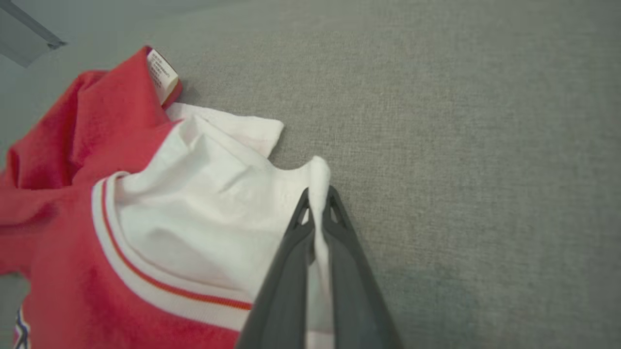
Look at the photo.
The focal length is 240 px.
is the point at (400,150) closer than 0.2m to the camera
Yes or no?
Yes
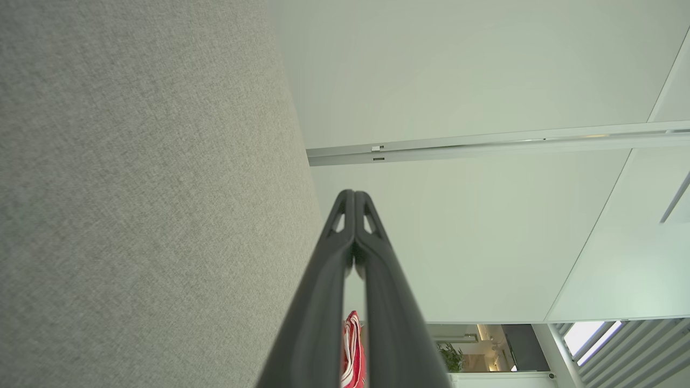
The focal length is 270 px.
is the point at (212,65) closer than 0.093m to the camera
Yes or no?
No
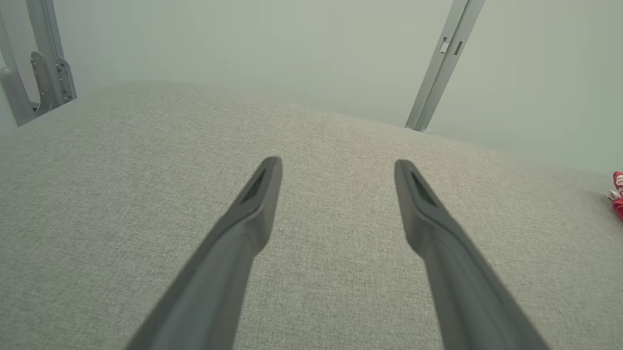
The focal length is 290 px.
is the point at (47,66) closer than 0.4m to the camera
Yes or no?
No
